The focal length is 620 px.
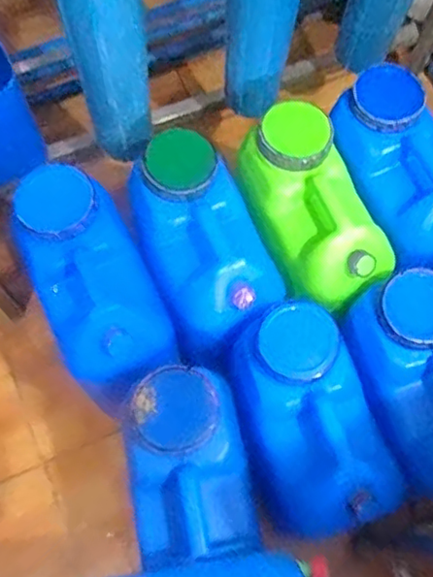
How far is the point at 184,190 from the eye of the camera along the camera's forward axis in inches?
39.78

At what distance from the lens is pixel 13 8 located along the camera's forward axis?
176.0 centimetres

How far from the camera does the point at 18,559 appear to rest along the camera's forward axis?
122.1 centimetres

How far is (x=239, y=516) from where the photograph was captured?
2.843 ft

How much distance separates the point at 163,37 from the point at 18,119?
0.432 metres

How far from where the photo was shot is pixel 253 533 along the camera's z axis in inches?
34.07

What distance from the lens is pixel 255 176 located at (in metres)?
1.068

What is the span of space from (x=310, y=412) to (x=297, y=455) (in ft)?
0.211

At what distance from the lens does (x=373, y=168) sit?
1090 millimetres

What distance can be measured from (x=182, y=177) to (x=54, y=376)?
60.1cm

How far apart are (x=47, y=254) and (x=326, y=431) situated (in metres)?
0.497

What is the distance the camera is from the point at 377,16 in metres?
1.134

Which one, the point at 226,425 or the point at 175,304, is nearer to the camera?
the point at 226,425

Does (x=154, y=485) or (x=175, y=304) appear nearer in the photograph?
(x=154, y=485)

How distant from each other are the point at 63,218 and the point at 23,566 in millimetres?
714

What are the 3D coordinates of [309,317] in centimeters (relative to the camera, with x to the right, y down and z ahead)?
(13.6, 4.4, 90.2)

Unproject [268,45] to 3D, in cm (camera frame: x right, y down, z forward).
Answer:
(8.9, -40.8, 106.4)

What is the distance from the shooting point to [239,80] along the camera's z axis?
112.4cm

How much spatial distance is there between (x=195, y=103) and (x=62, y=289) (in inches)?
25.11

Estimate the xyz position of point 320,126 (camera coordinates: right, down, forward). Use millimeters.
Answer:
(172, -264, 1029)
